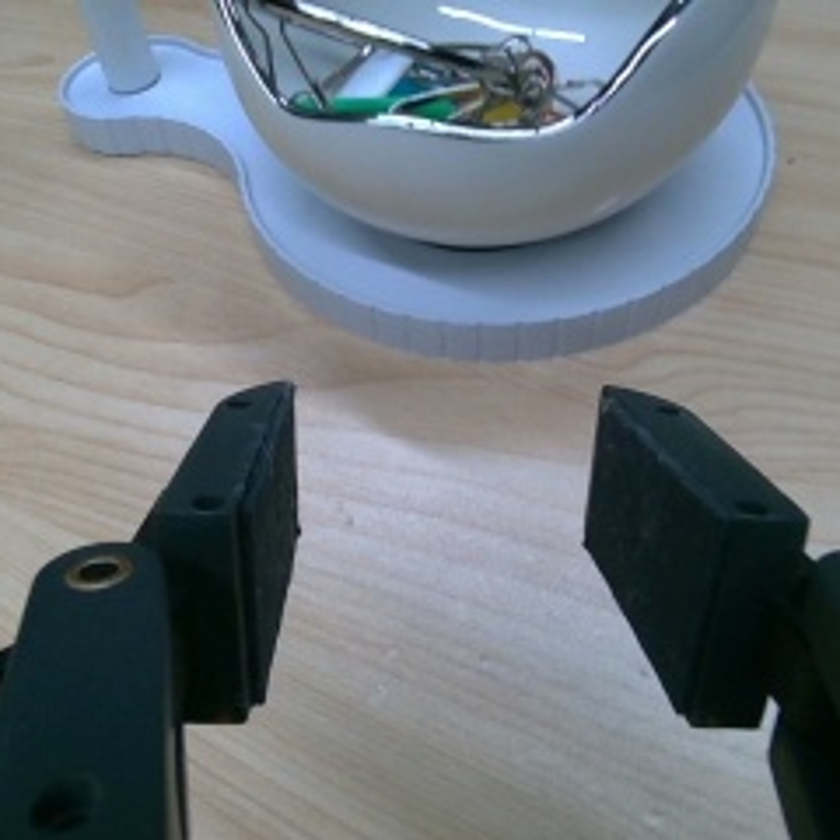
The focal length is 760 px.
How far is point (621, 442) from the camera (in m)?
0.10
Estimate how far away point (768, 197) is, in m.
0.23
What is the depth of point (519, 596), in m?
0.17
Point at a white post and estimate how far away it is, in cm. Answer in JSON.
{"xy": [113, 40], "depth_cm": 27.1}
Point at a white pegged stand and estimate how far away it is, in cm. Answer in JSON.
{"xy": [561, 295], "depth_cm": 20.2}
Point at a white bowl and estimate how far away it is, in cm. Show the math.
Location: (463, 180)
Endpoints: (257, 124), (715, 124)
Apparent size = 715 - 257 = 458 px
Actual size ≈ 10.5 cm
Depth = focal length * actual size / apparent size = 760 * 10.5 / 458 = 17.4 cm
